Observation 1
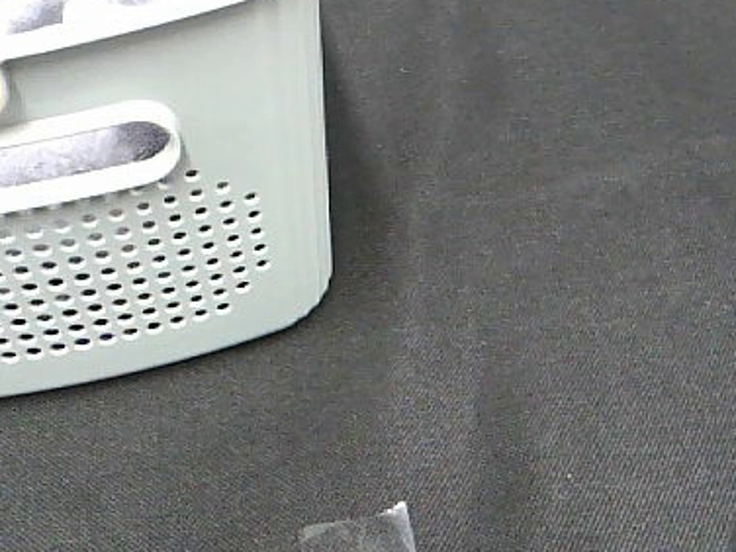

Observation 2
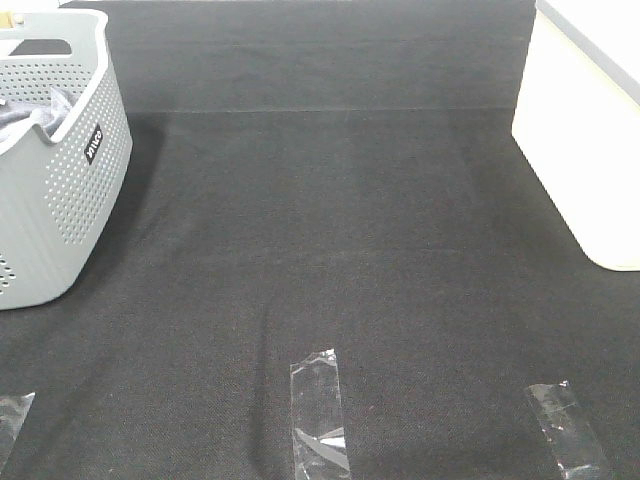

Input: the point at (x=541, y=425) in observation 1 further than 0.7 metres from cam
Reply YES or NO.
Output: NO
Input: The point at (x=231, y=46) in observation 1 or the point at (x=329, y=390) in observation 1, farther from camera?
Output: The point at (x=329, y=390) in observation 1 is the more distant one.
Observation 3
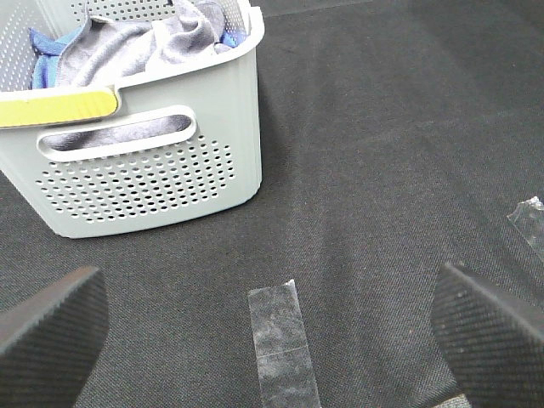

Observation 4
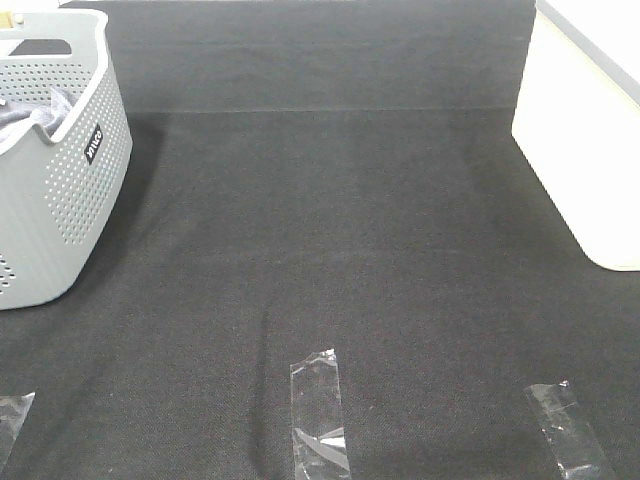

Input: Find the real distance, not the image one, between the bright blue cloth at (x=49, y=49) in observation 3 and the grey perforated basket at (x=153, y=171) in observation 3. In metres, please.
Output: approx 0.264 metres
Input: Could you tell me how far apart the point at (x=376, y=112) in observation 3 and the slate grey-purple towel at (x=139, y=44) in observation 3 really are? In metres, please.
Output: Straight line: 0.314 metres.
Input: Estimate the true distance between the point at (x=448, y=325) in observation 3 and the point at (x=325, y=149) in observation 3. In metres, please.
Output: It comes to 0.412 metres.
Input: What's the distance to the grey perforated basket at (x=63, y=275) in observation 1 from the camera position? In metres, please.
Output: 0.387 metres.
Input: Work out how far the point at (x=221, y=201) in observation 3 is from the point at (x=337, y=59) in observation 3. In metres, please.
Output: Roughly 0.329 metres in a straight line.
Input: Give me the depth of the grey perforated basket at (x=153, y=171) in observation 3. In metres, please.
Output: Estimated at 0.382 metres.
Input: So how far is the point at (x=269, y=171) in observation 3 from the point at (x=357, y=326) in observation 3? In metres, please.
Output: Roughly 0.205 metres.
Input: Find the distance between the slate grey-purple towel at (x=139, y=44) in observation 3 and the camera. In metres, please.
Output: The depth is 0.522 metres.
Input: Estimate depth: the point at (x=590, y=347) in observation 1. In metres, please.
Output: It's about 0.452 metres away.
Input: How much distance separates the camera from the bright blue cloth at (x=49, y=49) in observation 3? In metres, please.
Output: 0.520 metres or so.
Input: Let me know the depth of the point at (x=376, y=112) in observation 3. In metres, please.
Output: 0.558 metres from the camera.
